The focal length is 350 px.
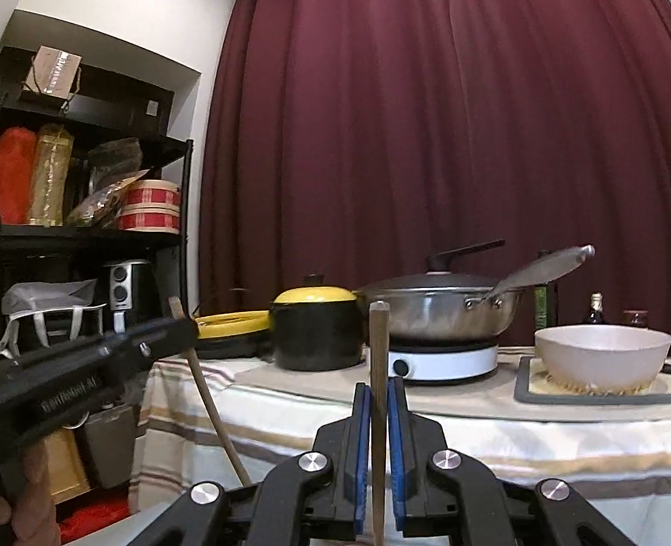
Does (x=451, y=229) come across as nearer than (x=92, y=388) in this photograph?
No

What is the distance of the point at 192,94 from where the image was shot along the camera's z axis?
122.5 centimetres

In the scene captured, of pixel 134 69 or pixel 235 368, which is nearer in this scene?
pixel 235 368

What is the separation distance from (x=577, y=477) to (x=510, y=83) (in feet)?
3.06

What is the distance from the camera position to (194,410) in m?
0.63

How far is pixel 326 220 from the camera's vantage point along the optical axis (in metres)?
1.08

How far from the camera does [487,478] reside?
0.06 meters

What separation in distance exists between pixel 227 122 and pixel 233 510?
1.37 m

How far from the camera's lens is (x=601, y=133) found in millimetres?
652

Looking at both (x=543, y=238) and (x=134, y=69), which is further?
(x=134, y=69)

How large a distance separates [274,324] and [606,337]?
2.187 feet

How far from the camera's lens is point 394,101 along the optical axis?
950mm

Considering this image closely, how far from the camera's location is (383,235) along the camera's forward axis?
1.00 m

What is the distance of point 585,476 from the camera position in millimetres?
268

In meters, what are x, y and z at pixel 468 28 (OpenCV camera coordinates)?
(0.368, -0.758, 0.810)

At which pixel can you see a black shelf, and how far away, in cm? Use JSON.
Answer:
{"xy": [84, 235], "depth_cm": 77.8}

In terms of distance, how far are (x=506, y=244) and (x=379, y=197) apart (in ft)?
1.28

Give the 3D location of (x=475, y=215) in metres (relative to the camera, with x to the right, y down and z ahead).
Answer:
(0.360, -0.155, 0.848)
